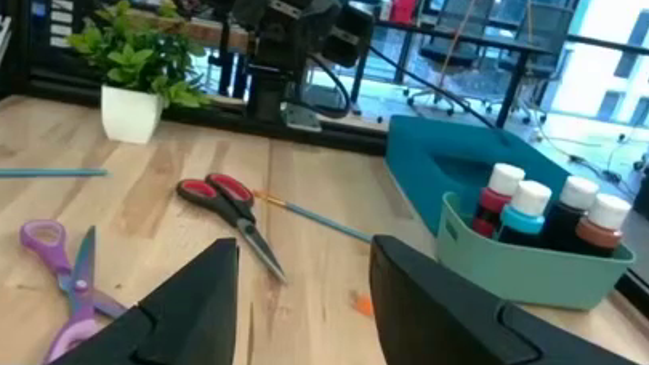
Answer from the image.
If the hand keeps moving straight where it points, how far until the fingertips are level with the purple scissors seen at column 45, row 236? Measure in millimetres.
About 288 millimetres
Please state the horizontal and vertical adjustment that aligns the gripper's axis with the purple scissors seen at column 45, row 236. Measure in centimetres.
Left: 19.2 centimetres, down: 13.8 centimetres
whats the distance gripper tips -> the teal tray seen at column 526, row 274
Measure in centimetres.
About 39.1 centimetres
